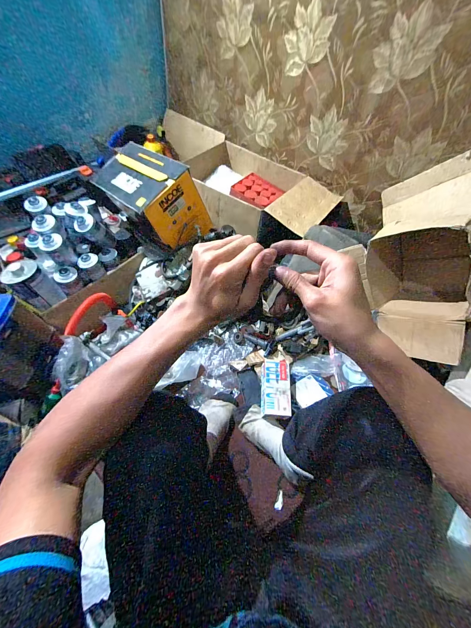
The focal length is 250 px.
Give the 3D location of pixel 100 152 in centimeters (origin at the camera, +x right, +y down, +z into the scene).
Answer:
(-60.1, -72.1, 112.5)

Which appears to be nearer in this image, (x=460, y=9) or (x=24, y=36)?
(x=460, y=9)

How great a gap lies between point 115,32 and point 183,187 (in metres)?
0.857

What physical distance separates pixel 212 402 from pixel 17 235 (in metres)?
0.818

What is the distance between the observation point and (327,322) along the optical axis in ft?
0.810

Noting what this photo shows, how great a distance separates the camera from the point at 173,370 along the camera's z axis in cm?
72.7

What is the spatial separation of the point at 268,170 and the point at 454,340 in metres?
0.871

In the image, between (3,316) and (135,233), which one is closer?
(3,316)

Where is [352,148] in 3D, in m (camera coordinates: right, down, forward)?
(0.393, -0.552, 0.843)

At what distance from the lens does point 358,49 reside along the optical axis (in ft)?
2.316

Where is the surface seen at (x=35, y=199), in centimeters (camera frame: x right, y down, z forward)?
(-62.0, -35.3, 78.0)

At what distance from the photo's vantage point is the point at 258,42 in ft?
2.773

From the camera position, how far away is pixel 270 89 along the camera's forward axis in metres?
0.901

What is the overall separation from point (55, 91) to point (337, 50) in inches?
38.96

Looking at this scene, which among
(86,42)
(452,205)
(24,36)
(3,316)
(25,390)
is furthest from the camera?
(86,42)

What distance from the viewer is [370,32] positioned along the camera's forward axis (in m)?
0.672

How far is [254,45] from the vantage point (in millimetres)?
857

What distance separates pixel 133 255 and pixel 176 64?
889mm

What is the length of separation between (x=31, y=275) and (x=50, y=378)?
0.968ft

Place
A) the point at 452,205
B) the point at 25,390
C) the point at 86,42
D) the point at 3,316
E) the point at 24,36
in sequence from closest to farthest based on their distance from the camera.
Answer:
the point at 3,316 → the point at 25,390 → the point at 452,205 → the point at 24,36 → the point at 86,42

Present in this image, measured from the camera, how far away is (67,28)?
0.893m

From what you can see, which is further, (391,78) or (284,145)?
(284,145)

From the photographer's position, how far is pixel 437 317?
599 millimetres
